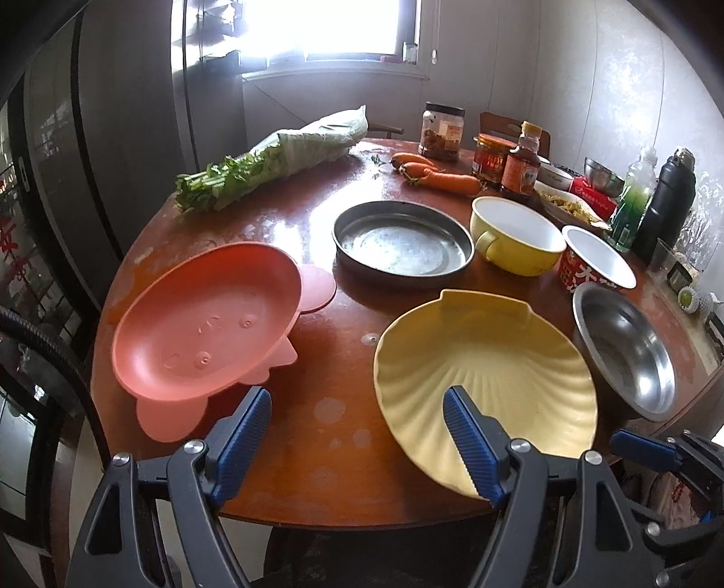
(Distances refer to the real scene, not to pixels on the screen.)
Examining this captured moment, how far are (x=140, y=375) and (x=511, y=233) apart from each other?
1.259ft

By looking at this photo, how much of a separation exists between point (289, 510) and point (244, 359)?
0.319 ft

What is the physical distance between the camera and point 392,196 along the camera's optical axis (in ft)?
1.203

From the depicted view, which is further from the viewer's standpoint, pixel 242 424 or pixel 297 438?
pixel 297 438

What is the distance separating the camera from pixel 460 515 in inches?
4.45

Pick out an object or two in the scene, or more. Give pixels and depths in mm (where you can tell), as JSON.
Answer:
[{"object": "yellow bowl", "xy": [516, 235]}, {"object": "fridge", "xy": [90, 136]}, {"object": "yellow shell-shaped plate", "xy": [489, 366], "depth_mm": 177}, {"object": "orange plate", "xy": [204, 320], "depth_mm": 188}, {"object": "steel pan", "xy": [402, 243], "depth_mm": 278}, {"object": "green bottle", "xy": [633, 203]}]

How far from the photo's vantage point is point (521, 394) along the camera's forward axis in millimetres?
160

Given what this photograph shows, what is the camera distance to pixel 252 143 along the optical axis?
45.33 inches

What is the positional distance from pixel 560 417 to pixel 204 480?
0.196m

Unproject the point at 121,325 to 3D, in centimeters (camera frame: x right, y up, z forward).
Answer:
(-17.6, -0.7, 14.9)

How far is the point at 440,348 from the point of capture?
7.09 inches

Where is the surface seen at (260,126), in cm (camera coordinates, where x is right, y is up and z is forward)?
(-49.9, 95.6, 109.5)

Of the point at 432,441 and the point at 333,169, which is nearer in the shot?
the point at 432,441

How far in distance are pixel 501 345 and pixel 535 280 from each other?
123 millimetres

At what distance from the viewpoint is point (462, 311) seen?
0.620ft

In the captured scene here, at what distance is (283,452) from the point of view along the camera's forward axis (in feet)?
0.446

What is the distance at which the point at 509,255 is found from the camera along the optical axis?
229 millimetres

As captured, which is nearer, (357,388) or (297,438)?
(297,438)
